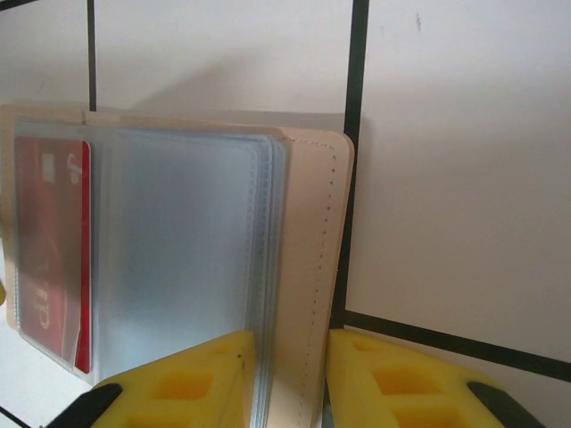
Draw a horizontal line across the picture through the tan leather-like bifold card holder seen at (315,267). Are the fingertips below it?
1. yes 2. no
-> 1
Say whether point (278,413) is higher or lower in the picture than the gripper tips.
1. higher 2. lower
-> 2
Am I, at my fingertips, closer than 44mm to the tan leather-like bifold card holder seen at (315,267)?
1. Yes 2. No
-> 1
